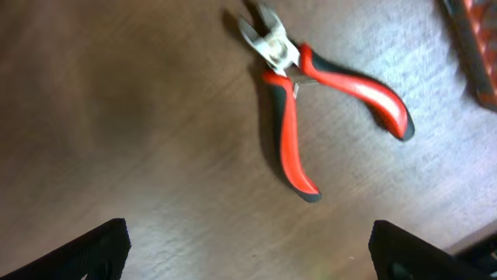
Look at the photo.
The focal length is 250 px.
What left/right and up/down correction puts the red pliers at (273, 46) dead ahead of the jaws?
0.012 m right, 0.063 m up

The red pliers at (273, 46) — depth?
Approx. 0.108 m

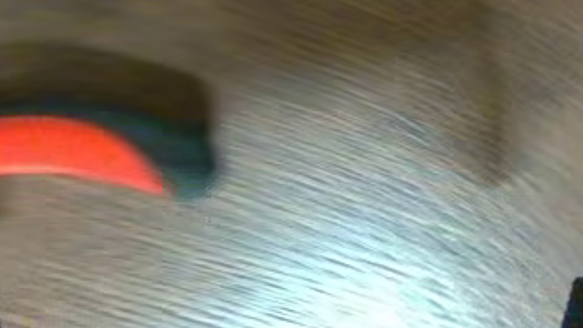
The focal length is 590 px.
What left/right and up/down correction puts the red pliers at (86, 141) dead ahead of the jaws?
0.033 m left, 0.019 m up

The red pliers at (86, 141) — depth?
Approx. 0.105 m

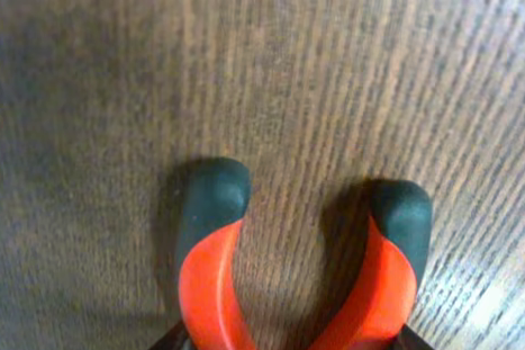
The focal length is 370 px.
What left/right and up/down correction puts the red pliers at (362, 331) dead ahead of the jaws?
0.017 m right, 0.010 m up

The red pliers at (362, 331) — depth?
Approx. 0.082 m

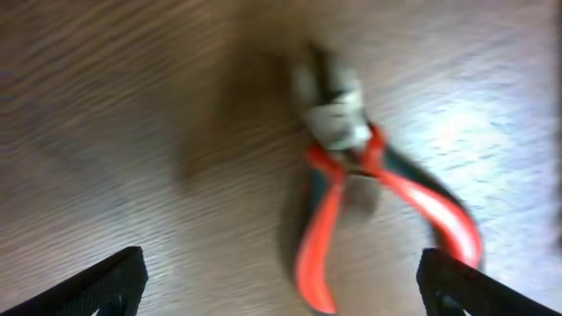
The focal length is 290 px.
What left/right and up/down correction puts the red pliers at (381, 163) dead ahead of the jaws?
0.033 m right, 0.031 m up

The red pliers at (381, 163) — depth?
Approx. 0.092 m

